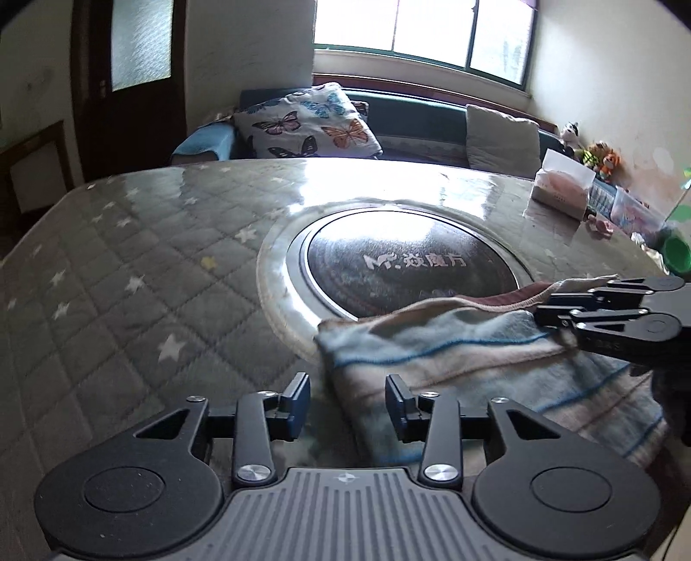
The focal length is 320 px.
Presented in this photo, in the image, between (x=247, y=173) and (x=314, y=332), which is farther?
(x=247, y=173)

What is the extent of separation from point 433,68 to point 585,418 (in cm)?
284.0

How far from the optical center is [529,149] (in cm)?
174.8

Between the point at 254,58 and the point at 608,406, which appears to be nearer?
the point at 608,406

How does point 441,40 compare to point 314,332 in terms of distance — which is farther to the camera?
point 441,40

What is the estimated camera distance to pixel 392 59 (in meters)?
2.002

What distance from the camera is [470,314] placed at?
0.236 metres

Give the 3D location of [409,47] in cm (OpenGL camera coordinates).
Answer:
(51.7, 217.5, -205.2)

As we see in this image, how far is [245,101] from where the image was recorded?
150.4 centimetres

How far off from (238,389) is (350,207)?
0.931ft

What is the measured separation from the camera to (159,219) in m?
0.349

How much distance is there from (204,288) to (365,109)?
1.718 meters

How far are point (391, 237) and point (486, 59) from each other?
10.154 ft

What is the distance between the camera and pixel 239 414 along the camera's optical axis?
0.283 feet

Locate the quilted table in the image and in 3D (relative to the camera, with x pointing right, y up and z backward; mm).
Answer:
[129, 268], at (-224, 35, -271)

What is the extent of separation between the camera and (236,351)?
0.702 feet

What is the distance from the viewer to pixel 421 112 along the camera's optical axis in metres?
1.677

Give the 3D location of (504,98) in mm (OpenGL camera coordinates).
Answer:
(1463, 1922, -2293)
